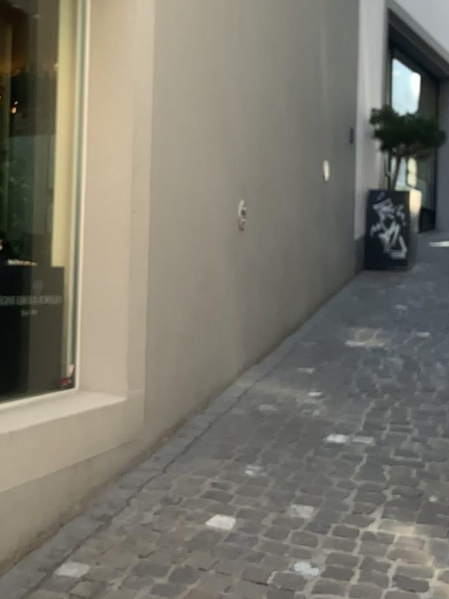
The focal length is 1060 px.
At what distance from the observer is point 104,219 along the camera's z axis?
3.98 meters

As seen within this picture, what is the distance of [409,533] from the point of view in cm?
347

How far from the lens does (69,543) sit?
329cm

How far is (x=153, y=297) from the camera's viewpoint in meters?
4.29

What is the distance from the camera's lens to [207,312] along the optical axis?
15.7ft

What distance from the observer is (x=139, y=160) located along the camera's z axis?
13.2ft

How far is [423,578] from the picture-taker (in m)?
3.14

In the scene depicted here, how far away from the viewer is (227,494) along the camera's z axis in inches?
148

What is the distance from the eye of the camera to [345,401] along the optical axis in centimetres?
492
